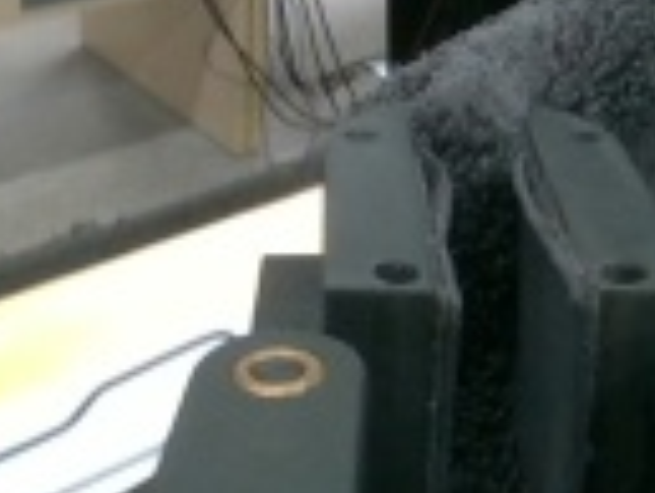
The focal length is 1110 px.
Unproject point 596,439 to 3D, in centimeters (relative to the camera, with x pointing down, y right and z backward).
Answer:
(1.2, 1.7, -7.0)

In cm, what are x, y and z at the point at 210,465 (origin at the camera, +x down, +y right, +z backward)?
(1.1, -0.6, -5.5)

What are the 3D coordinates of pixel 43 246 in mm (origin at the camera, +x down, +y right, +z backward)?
(-3, -416, -1634)

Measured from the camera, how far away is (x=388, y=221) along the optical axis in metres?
0.08

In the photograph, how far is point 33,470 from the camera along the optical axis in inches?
17.51

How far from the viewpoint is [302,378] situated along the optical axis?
0.06 meters

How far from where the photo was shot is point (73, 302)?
564 mm

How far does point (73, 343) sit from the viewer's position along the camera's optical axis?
536mm

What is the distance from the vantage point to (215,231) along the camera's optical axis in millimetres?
622

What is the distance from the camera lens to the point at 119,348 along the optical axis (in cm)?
53.5

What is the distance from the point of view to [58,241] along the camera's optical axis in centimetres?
165.7

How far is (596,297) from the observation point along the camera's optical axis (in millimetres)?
67
